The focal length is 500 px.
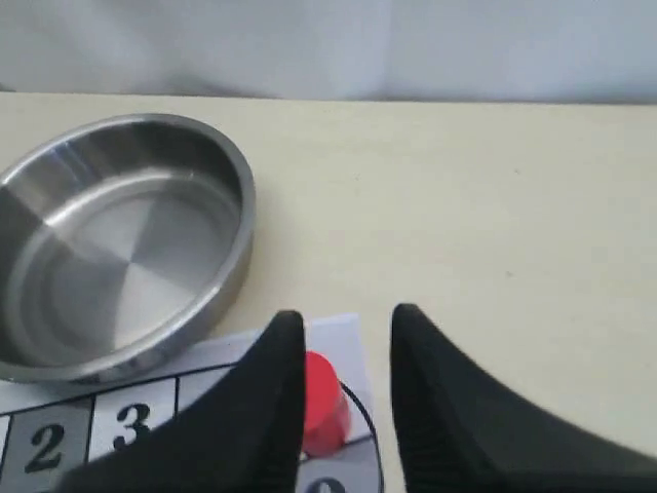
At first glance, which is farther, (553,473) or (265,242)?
(265,242)

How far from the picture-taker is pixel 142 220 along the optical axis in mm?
341

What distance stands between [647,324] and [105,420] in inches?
11.14

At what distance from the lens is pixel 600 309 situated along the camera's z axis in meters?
0.266

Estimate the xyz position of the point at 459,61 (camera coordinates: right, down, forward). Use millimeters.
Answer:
(89, -111, 345)

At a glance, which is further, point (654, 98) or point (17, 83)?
point (17, 83)

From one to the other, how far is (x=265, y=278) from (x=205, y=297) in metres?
0.059

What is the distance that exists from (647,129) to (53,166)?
38.8 centimetres

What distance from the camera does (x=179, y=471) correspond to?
55 millimetres

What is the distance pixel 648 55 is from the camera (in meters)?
0.316

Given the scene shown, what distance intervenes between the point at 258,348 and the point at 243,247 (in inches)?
6.76

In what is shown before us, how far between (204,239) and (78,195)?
3.93 inches

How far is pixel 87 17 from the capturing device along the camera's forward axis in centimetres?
37.3

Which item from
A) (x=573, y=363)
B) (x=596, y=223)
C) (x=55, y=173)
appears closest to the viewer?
(x=573, y=363)

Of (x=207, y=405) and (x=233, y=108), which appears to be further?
(x=233, y=108)

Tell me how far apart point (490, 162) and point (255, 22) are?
185 mm

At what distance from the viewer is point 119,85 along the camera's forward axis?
422 millimetres

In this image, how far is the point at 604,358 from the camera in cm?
25.1

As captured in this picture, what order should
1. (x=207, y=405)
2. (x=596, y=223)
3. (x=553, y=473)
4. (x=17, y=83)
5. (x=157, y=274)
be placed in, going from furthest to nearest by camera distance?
1. (x=17, y=83)
2. (x=157, y=274)
3. (x=596, y=223)
4. (x=207, y=405)
5. (x=553, y=473)

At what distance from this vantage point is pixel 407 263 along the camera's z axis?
11.68 inches

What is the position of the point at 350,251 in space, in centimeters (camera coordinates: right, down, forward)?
(1.4, 1.5, 30.7)

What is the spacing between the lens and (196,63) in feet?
1.277

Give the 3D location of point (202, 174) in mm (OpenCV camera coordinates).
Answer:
(-85, -35, 346)
